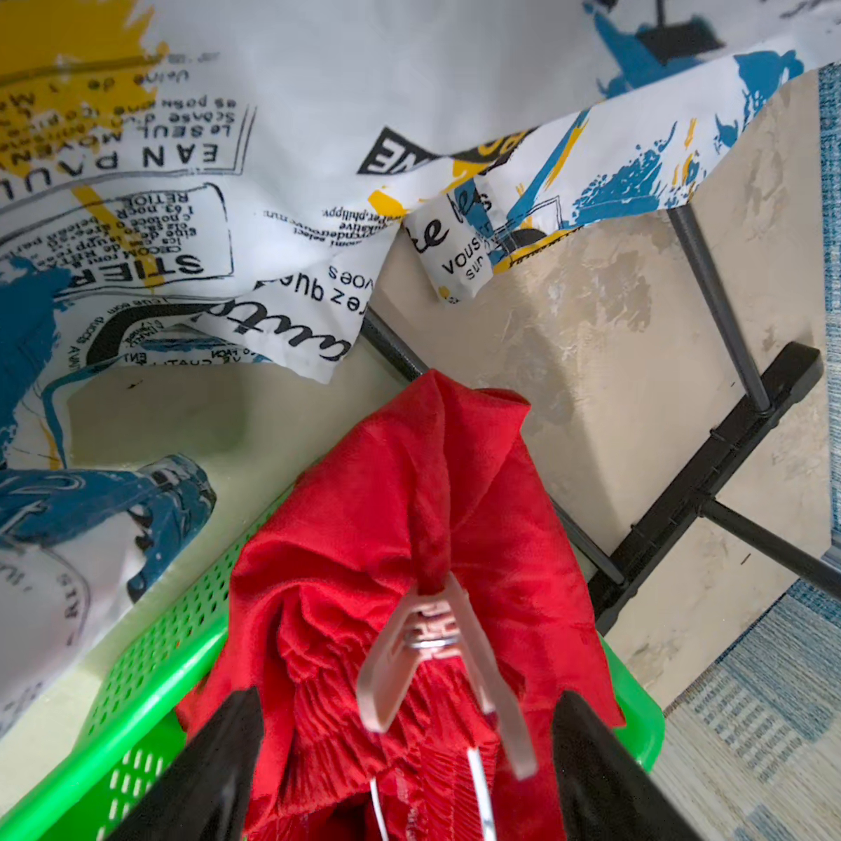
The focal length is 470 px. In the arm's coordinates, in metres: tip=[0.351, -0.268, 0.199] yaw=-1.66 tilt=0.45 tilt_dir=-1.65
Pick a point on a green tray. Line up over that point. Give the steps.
Green tray: at (131, 740)
Where the gripper would land: (262, 377)
Error right in the image ≈ -0.072 m
Error up in the image ≈ -0.085 m
Image right, in the arm's axes = (cos(yaw), sin(yaw)) = (cos(-1.66), sin(-1.66)) = (-0.089, -0.996)
Image up, in the arm's axes = (-sin(yaw), cos(yaw)) = (0.996, -0.089)
Move = error right × image right + error up × image up = -0.072 × (-0.089, -0.996) + (-0.085) × (0.996, -0.089) = (-0.078, 0.079) m
Goal = tip + move = (0.351, -0.268) + (-0.078, 0.079) = (0.273, -0.189) m
Length of the move = √((-0.078)² + 0.079²) = 0.111 m
Lined up to begin with (within 0.02 m)? 0.111 ≥ 0.02, so no
